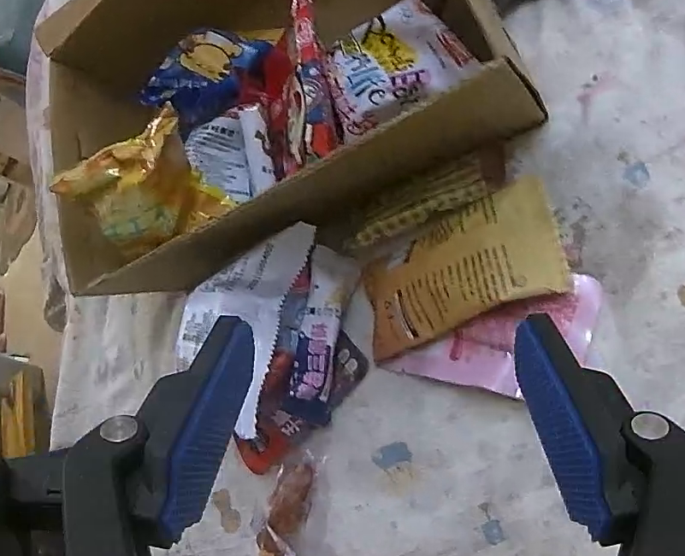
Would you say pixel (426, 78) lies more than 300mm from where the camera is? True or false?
false
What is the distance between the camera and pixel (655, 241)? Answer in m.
Roughly 0.180m from the viewpoint.
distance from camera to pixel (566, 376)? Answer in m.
0.090m from the camera.
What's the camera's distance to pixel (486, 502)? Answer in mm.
Pixel (486, 502) sits about 206mm away.
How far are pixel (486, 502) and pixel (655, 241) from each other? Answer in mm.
Roughly 129mm.
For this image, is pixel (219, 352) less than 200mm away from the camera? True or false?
true
